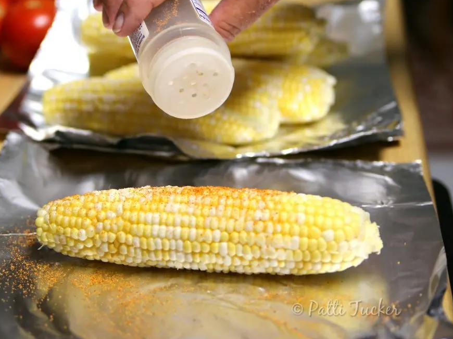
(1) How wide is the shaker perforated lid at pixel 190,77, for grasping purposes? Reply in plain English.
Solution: Measured across, the shaker perforated lid at pixel 190,77 comes to 4.7 centimeters.
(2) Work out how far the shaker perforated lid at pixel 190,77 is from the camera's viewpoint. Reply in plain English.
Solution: The range from the camera to the shaker perforated lid at pixel 190,77 is 54.7 centimeters.
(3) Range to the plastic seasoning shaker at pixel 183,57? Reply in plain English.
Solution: Measured from the camera, the plastic seasoning shaker at pixel 183,57 is 53.5 centimeters away.
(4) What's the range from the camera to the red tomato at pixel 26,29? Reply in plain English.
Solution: The red tomato at pixel 26,29 is at a depth of 77.1 centimeters.
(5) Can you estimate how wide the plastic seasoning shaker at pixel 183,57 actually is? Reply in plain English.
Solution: A grasp on the plastic seasoning shaker at pixel 183,57 requires a jaw opening of about 4.9 centimeters.
